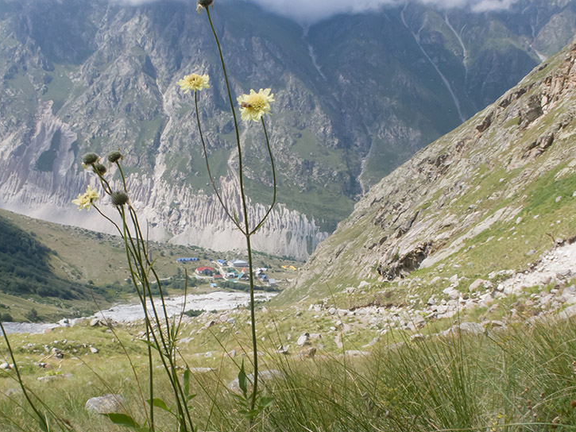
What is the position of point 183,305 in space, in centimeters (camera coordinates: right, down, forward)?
(-57, 50, 230)

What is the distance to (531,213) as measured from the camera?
24.4 metres

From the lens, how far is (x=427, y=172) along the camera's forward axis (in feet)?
227

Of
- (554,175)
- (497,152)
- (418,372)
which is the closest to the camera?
(418,372)

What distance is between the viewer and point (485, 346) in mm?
3986

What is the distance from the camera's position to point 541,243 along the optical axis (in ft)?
66.3

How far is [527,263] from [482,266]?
2.75m

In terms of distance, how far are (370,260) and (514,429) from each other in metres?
54.7

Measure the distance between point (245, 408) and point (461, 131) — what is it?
248ft

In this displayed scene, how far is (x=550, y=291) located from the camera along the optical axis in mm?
11921

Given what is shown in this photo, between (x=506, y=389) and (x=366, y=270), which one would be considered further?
(x=366, y=270)

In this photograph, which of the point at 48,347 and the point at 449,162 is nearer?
the point at 48,347

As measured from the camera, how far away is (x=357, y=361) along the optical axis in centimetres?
490

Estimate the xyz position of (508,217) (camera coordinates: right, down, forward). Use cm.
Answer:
(1322, 28, 2707)

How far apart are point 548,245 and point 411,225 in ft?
103

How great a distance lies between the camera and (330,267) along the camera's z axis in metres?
74.3

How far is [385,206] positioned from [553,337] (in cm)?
7298

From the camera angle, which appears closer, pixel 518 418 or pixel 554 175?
pixel 518 418

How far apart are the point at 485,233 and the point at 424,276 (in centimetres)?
595

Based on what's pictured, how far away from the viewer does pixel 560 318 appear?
4.63m

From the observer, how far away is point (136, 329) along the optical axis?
2817cm

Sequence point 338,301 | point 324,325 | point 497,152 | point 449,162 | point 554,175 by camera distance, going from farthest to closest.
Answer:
point 449,162
point 497,152
point 554,175
point 338,301
point 324,325

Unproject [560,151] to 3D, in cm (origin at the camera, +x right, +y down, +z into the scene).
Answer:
(1836, -410, 3111)
